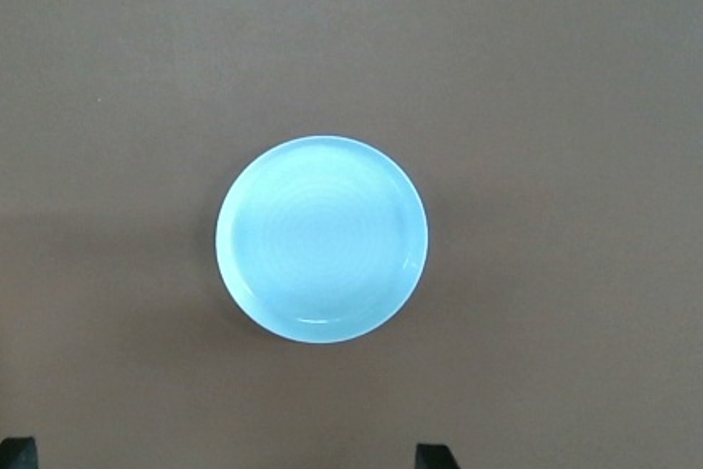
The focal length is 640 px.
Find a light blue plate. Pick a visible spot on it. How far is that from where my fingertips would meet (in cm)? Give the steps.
Where the fingertips would meet: at (232, 458), depth: about 16.4 cm
Light blue plate: at (324, 229), depth: about 56.8 cm
Ahead = object depth - fingertip depth = 56.8 - 16.4 = 40.4 cm
Right of the fingertips: about 5.5 cm
Down from the fingertips: about -5.5 cm
Total distance = sqrt(ahead^2 + right^2 + down^2) = sqrt(40.4^2 + 5.5^2 + (-5.5)^2) = 41.1 cm
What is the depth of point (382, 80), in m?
0.551
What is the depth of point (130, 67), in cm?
54.5
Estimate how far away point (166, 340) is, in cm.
58.8
